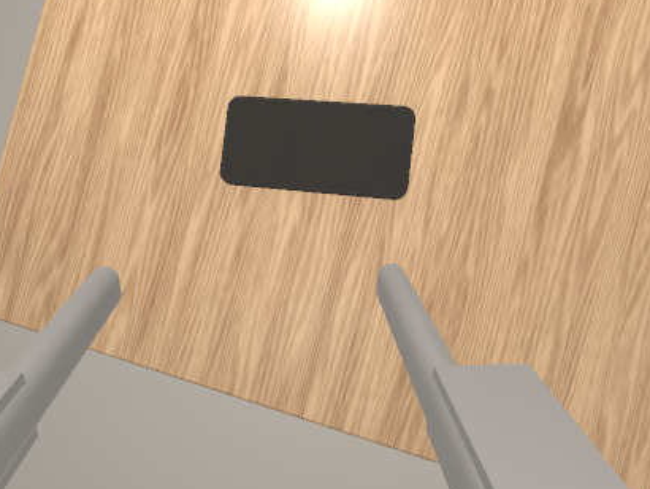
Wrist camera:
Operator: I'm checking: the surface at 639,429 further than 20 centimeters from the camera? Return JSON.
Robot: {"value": true}
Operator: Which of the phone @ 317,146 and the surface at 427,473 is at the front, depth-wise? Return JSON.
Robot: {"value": "phone @ 317,146"}
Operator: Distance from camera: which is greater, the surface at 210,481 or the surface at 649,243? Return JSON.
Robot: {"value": "surface at 210,481"}
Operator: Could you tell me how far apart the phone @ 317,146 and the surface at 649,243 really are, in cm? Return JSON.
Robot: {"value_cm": 26.7}
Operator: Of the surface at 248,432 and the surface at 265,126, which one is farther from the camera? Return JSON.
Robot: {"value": "surface at 248,432"}
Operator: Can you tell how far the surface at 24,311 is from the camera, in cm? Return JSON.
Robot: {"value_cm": 43.2}
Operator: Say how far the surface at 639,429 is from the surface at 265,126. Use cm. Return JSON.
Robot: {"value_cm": 37.5}
